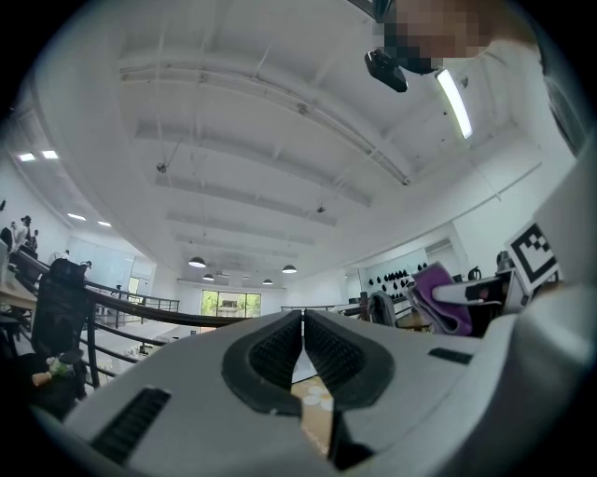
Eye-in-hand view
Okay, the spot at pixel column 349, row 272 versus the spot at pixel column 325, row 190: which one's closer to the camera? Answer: The spot at pixel column 325, row 190
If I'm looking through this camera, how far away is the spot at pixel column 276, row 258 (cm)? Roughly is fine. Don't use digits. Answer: Six hundred thirty-nine centimetres
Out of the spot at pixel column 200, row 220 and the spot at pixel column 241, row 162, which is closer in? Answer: The spot at pixel column 241, row 162
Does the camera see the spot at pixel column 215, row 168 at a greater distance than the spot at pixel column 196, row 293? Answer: Nope
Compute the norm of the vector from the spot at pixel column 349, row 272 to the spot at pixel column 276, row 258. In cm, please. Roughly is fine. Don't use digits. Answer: Three hundred twenty-six centimetres
